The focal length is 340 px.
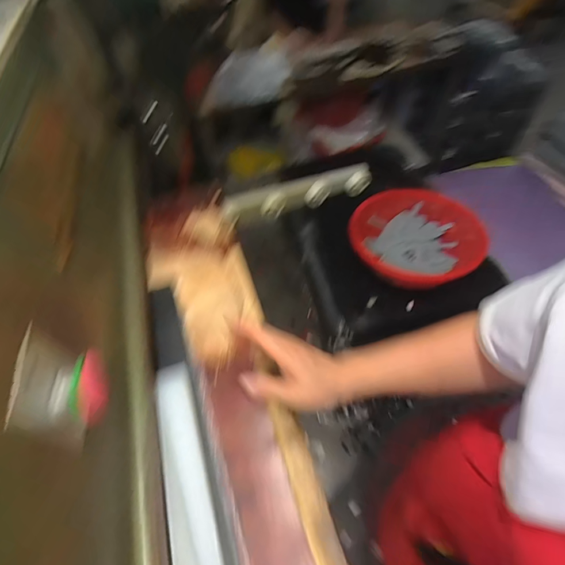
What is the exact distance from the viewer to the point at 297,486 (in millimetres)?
396

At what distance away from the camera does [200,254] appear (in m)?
0.648

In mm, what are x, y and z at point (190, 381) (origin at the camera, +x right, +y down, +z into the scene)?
(-131, 142, 487)

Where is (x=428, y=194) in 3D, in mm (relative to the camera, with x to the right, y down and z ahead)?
(506, -305, 1175)

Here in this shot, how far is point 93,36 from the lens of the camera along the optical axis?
0.680 m

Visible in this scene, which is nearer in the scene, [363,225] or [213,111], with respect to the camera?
[363,225]

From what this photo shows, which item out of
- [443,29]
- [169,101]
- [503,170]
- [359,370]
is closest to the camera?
[359,370]

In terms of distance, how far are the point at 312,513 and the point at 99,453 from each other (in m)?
0.249

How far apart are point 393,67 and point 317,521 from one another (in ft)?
5.105

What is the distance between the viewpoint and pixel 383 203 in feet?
3.762

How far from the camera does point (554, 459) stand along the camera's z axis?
0.206 m

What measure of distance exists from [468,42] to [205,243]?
5.219 feet

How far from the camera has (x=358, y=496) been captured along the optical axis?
3.552ft

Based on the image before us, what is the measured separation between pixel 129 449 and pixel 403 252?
0.982 meters

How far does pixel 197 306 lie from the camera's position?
22.11 inches

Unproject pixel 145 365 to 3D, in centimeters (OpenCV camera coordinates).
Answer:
(-18.5, 11.1, 45.9)

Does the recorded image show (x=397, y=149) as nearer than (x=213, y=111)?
No

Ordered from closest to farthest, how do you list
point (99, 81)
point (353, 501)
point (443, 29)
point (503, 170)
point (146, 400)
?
point (146, 400) < point (99, 81) < point (353, 501) < point (443, 29) < point (503, 170)

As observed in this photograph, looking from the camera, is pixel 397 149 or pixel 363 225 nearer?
pixel 363 225

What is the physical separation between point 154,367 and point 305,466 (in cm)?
23.9

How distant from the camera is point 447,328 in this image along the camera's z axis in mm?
385

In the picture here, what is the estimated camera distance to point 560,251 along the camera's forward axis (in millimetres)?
1303

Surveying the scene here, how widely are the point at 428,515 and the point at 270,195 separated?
2.079 feet
